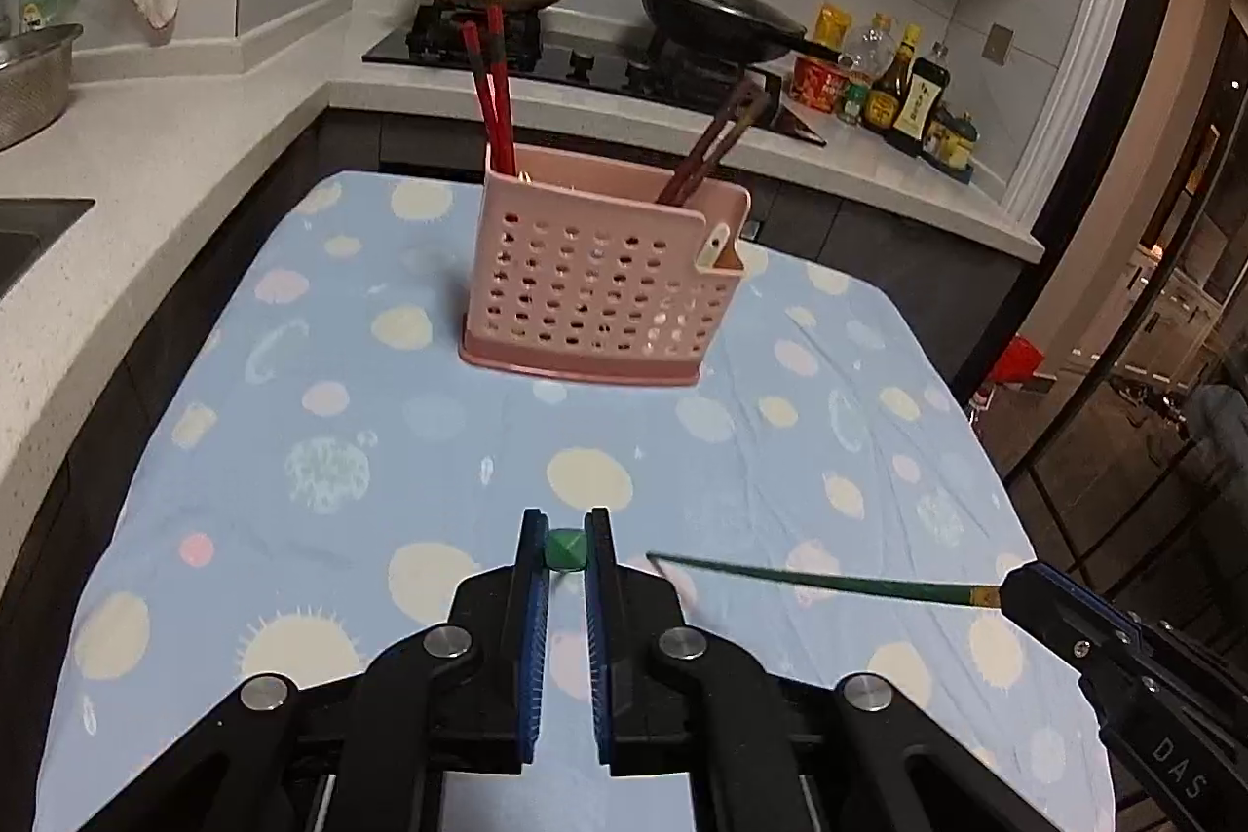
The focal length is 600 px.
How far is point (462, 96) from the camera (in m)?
0.722
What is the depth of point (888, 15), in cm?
113.0
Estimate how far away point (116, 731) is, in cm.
18.1
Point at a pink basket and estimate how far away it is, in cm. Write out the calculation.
Position in the image: (588, 283)
Opposite edges: (474, 251), (736, 290)
Span in the image = √((736 − 474)² + (290 − 251)²) = 265 px
True span ≈ 18.0 cm
Distance from the camera = focal length × true span / span in the image = 600 × 18.0 / 265 = 40.8 cm
